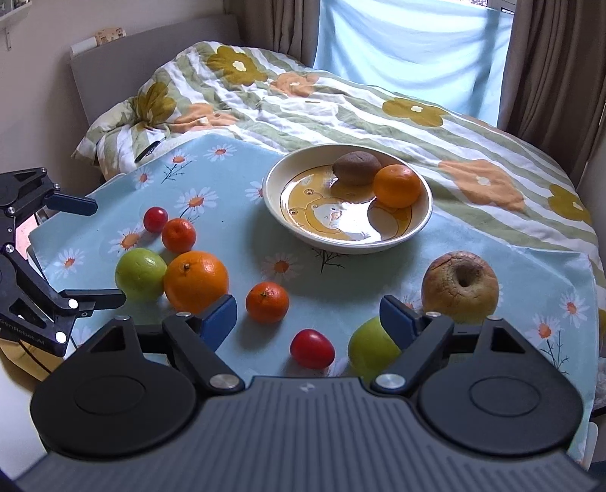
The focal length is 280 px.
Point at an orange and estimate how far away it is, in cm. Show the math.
Position in the image: (397, 186)
Edges: (392, 164), (403, 208)
Size in pixels = sqrt((403 - 392)^2 + (208 - 164)^2) = 45 px
Real size ≈ 5.3 cm
Depth = focal length * real size / size in pixels = 280 * 5.3 / 45 = 33.0 cm
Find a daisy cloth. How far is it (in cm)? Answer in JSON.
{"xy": [227, 178], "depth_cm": 38.5}
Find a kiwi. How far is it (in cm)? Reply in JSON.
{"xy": [357, 163], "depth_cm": 34.0}
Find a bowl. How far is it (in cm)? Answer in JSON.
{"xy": [420, 223], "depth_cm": 27.1}
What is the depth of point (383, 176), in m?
0.31
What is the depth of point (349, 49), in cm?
137.7
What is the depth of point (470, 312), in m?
0.19
